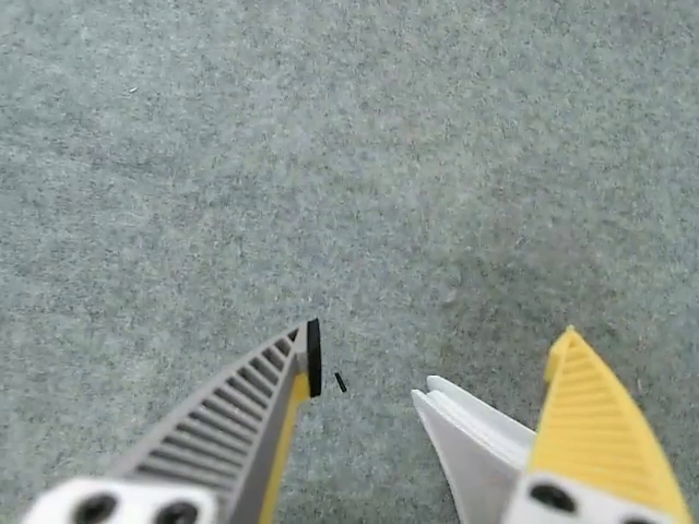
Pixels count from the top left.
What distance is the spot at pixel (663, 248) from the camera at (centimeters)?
Approximately 36.7 centimeters.
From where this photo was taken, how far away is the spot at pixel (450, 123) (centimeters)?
Approximately 35.7 centimeters.
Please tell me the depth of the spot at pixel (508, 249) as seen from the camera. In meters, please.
Approximately 0.345 meters.
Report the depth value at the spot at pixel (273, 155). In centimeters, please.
Approximately 32.9 centimeters.
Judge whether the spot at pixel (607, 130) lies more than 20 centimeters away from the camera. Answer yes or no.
Yes.
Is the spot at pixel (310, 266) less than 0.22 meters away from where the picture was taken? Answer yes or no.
No.
